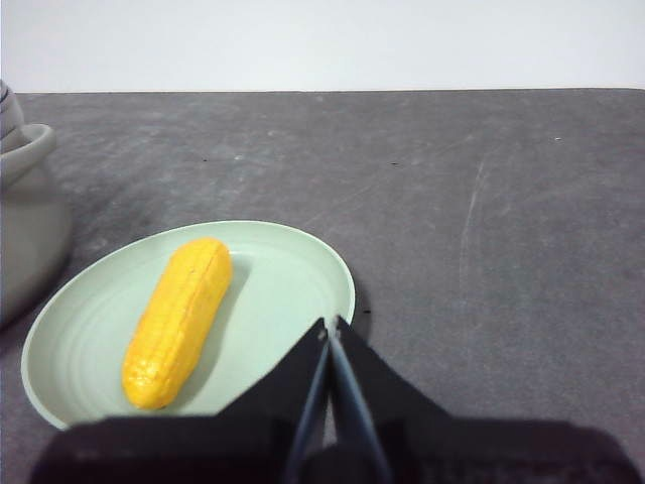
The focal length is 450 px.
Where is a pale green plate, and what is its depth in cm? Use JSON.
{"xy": [292, 279], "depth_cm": 33.8}
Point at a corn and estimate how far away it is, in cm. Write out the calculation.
Pixel: (164, 350)
Edge pixels: (145, 310), (206, 335)
Apparent size = sqrt((206 - 145)^2 + (335 - 310)^2) = 66 px
Actual size: about 3.9 cm
Distance from the camera = focal length * actual size / apparent size = 450 * 3.9 / 66 = 26.6 cm
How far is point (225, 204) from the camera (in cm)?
46.1
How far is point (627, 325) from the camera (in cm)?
29.2
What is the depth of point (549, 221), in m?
0.397
